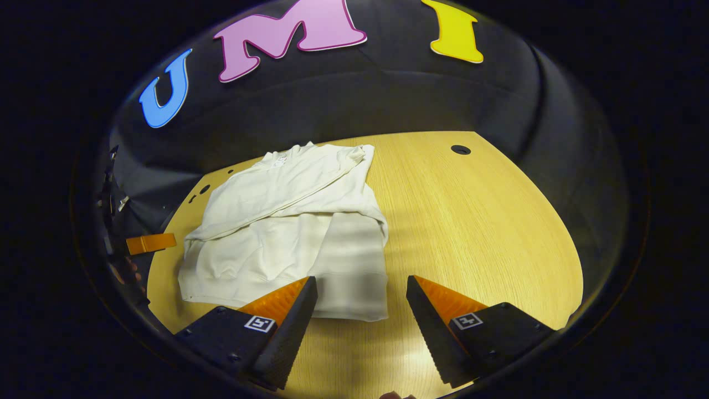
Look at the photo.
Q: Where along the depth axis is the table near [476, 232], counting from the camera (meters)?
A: Measured from the camera, the table near [476, 232] is 0.230 m away.
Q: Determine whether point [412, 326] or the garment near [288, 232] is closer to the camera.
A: Checking point [412, 326] against the garment near [288, 232], the one with less depth is point [412, 326].
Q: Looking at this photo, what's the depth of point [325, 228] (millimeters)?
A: From the lens, point [325, 228] is about 292 mm away.
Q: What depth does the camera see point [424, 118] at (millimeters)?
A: The z-distance from the camera to point [424, 118] is 441 mm.
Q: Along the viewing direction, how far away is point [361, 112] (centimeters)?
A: Point [361, 112] lies at roughly 43.0 cm from the camera.
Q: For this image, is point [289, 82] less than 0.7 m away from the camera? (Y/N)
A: Y
